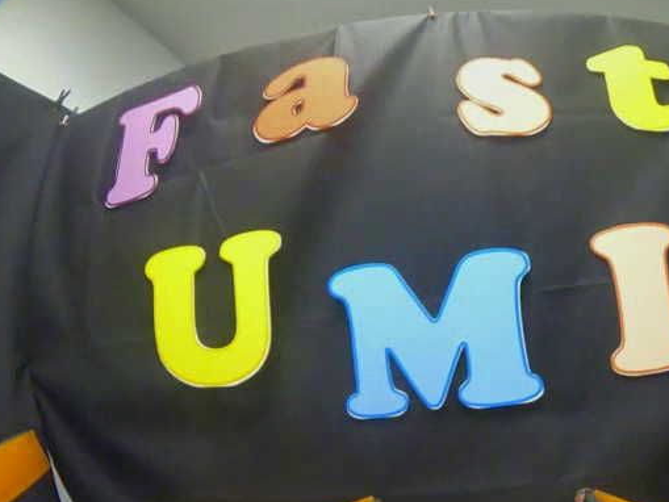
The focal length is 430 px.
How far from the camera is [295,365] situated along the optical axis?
0.760 metres

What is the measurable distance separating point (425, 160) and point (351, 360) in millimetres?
436

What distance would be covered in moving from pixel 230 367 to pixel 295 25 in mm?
953

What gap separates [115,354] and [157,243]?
291 millimetres

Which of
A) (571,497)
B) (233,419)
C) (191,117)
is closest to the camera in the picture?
(571,497)

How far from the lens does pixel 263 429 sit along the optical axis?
0.750 m

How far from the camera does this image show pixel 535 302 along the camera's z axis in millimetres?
655

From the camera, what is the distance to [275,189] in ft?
2.744

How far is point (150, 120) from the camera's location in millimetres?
999

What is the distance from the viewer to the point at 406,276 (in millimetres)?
730

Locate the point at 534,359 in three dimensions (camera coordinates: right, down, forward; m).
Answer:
(0.337, 0.208, 0.637)

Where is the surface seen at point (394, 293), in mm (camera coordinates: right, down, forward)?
(106, 85, 732)

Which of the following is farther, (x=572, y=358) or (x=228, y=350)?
(x=228, y=350)

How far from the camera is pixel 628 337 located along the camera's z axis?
584 mm

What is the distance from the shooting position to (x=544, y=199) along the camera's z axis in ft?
2.252

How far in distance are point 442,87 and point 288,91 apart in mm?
337

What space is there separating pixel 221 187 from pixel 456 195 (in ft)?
1.584

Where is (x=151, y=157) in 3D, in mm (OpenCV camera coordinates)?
(-475, -280, 975)

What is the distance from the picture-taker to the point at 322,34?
914 mm

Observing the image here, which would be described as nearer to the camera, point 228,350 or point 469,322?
point 469,322

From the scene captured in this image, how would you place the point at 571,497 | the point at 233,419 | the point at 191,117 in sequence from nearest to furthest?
the point at 571,497 < the point at 233,419 < the point at 191,117

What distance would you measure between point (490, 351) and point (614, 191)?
415mm

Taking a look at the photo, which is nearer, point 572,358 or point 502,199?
point 572,358
